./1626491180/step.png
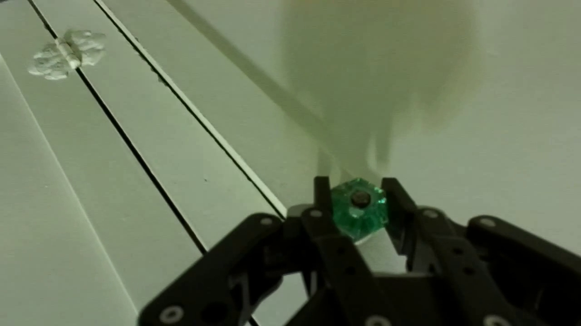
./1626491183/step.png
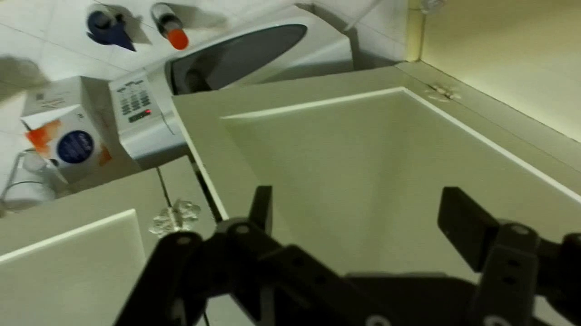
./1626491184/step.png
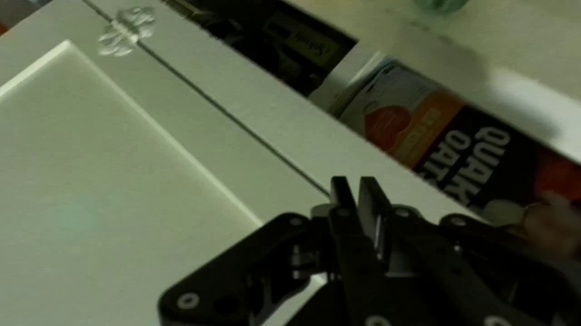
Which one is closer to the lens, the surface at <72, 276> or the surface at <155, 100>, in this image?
The surface at <72, 276>
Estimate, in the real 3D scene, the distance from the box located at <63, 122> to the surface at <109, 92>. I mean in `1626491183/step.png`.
6.7 in
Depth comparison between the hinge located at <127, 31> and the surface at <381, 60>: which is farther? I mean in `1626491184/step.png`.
The hinge located at <127, 31>
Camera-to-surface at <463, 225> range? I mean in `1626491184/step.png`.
4.6 in
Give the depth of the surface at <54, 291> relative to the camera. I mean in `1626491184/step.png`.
9.1 in
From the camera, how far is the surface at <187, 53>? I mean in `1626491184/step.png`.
11.8 in
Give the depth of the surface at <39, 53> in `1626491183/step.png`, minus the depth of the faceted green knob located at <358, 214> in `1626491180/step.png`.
19.0 in
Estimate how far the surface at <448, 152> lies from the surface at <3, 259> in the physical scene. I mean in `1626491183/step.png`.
21.6 in
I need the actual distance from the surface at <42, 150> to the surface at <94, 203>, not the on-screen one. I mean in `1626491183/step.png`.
8.4 in
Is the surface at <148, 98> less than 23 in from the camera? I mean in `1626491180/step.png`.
Yes
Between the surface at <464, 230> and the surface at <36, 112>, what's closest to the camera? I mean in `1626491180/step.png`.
The surface at <464, 230>
